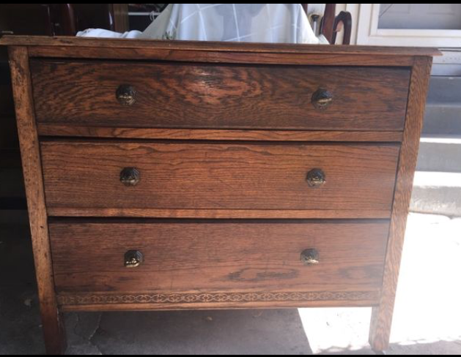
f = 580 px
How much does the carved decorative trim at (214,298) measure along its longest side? Roughly 0.89 m.
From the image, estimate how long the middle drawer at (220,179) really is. About 0.92 m, I think.
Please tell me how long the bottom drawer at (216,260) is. Around 0.90 m long.
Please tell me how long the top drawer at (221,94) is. About 0.94 m, I think.
